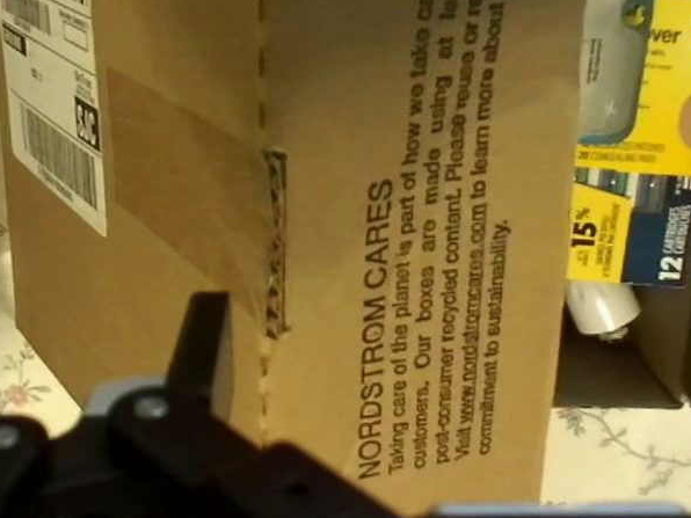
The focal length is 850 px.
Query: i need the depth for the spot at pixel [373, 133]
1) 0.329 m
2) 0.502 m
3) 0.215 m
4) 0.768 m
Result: 3
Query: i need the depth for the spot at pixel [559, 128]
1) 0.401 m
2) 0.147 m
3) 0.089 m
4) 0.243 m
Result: 4
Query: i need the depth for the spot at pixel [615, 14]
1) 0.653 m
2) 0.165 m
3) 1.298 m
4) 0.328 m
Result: 4
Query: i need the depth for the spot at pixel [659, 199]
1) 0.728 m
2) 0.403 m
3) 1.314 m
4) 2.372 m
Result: 2
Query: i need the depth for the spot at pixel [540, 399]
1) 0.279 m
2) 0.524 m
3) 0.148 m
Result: 1
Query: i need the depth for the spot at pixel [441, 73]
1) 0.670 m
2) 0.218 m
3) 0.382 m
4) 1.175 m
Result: 2
